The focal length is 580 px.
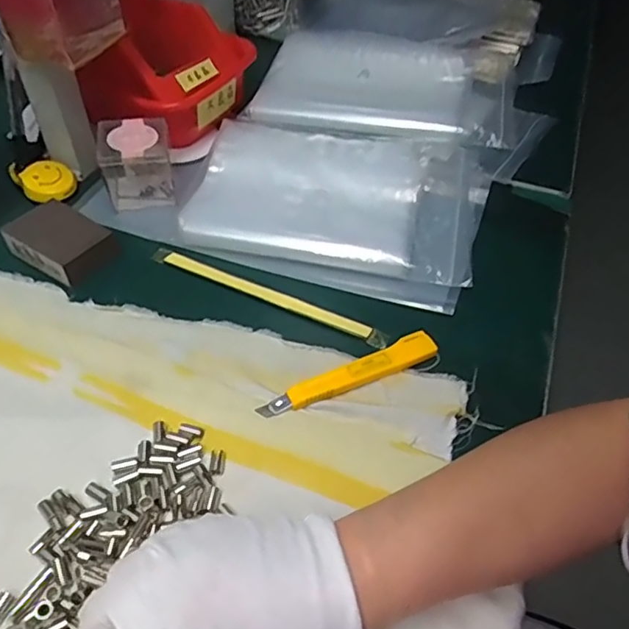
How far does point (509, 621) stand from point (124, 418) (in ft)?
0.845

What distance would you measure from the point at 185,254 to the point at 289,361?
0.137 meters

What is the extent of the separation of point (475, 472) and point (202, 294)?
25.0 centimetres

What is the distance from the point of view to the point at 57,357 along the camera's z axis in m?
0.407

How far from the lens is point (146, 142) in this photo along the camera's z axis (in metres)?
0.500

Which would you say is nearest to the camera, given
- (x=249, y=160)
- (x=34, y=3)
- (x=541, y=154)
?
(x=34, y=3)

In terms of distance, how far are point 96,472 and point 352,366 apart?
0.568 feet

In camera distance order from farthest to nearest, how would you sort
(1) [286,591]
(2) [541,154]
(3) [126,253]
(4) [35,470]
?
(2) [541,154] → (3) [126,253] → (4) [35,470] → (1) [286,591]

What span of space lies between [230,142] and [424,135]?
183 millimetres

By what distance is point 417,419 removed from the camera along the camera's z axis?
0.374m

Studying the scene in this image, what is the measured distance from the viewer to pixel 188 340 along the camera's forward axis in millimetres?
423

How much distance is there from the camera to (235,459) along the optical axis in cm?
36.0

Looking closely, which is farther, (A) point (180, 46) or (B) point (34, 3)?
(A) point (180, 46)

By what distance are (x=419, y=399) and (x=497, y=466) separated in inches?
3.40

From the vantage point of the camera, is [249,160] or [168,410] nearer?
[168,410]

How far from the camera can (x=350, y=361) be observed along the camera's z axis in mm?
411

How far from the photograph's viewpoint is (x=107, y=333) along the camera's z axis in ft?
1.402

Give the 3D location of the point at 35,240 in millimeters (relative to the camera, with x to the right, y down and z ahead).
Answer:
(-211, -55, 463)

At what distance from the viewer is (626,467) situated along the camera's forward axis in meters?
0.294

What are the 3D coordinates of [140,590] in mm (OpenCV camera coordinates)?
(-69, 111, 234)

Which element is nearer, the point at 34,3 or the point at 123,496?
the point at 123,496

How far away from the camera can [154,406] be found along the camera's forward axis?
1.261 ft

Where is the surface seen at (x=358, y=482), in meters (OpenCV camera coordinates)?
(0.027, 0.103, 0.350)
